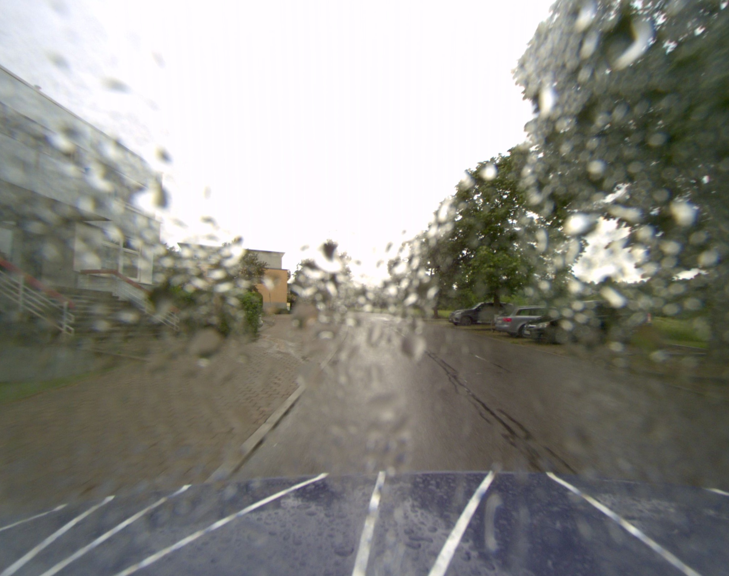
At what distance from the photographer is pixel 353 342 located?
1468 cm

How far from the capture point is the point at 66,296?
36.7 ft

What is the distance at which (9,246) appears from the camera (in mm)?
13735

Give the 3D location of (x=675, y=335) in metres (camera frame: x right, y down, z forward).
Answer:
(12.92, 1.96, 12.61)

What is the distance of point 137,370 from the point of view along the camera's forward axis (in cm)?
787

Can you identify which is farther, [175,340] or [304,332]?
[304,332]

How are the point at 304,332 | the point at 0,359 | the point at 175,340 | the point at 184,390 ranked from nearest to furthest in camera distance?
the point at 184,390, the point at 0,359, the point at 175,340, the point at 304,332

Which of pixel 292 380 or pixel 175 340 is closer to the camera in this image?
pixel 292 380

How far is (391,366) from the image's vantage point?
8699mm

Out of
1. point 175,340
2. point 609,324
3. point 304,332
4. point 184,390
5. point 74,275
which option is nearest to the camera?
point 184,390

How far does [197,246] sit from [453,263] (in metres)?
43.9

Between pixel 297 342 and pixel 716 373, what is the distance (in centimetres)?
1276

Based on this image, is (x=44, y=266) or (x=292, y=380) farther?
(x=44, y=266)

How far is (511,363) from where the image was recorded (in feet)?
28.0

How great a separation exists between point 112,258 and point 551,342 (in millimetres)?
20623

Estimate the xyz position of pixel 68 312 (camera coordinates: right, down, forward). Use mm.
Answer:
(-7505, 652, 8810)

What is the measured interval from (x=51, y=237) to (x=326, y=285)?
2033cm

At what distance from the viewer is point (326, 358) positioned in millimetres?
10174

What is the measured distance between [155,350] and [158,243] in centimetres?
969

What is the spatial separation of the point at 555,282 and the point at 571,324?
11.0m

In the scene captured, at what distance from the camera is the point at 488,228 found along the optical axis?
17404 mm

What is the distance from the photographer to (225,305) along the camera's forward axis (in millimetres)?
12954

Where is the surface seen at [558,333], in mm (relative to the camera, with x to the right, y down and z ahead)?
(7044, 1633, 11274)
